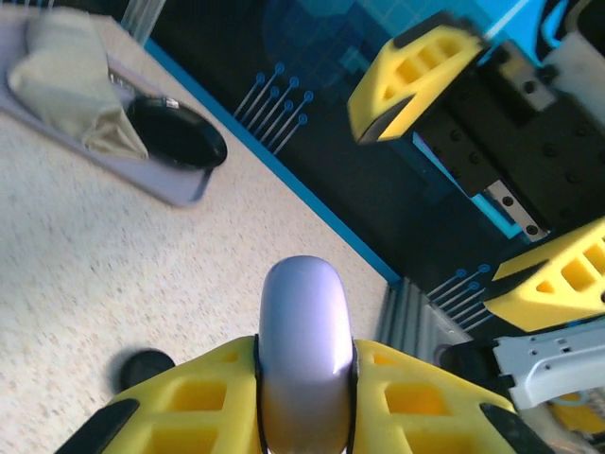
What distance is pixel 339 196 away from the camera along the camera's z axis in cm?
73.3

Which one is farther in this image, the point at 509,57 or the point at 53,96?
the point at 53,96

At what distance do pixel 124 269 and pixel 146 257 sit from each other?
3.0cm

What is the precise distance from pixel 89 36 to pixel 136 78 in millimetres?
83

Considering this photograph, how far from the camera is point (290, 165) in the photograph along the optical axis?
742 mm

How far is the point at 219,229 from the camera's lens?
49.1cm

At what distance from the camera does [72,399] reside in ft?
0.883

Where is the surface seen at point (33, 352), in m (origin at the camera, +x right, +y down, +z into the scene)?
(-0.201, 0.094, 0.272)

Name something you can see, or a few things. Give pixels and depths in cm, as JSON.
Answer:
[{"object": "closed case", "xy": [304, 350], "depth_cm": 7.0}]

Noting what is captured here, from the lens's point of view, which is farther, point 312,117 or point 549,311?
point 312,117

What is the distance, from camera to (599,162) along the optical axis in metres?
0.160

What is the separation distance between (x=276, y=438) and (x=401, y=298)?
65.8 cm

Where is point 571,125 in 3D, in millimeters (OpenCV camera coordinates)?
(120, -45, 163)

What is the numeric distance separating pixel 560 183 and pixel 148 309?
13.40 inches

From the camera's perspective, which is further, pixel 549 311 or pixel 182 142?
pixel 182 142

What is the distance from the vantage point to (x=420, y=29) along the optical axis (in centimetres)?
15.9

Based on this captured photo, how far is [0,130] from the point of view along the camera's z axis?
1.227 feet

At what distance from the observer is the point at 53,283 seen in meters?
0.313
